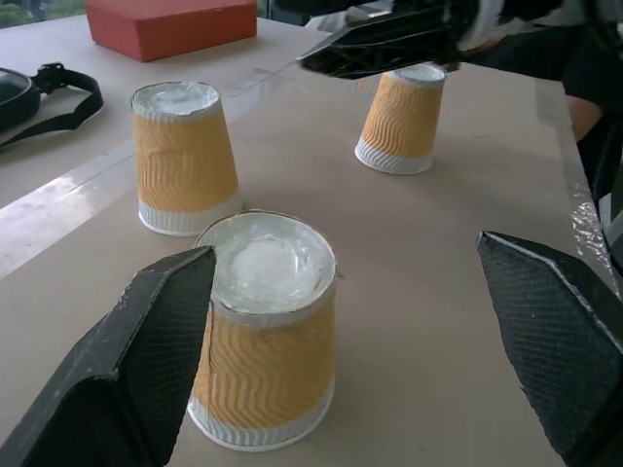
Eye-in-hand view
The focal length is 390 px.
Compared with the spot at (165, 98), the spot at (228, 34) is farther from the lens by thirty-six centimetres.
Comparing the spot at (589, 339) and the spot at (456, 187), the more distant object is the spot at (456, 187).
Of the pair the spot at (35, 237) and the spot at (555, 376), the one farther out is the spot at (35, 237).
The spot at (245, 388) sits fourteen centimetres from the camera.
